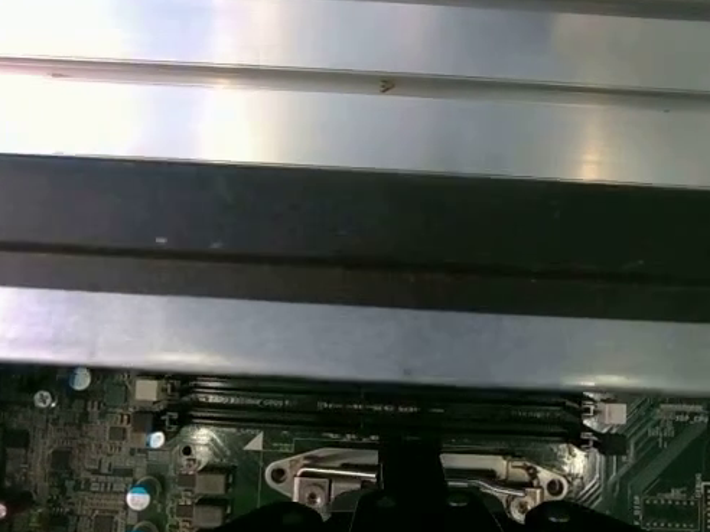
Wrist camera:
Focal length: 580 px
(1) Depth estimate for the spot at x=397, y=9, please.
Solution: 9 inches
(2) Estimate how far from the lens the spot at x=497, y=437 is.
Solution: 8 inches
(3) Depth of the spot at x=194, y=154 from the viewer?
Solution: 9 inches
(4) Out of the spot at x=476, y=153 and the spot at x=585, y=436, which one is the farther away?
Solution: the spot at x=476, y=153
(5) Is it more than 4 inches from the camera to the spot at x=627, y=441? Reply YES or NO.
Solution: YES
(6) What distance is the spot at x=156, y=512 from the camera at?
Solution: 8 inches
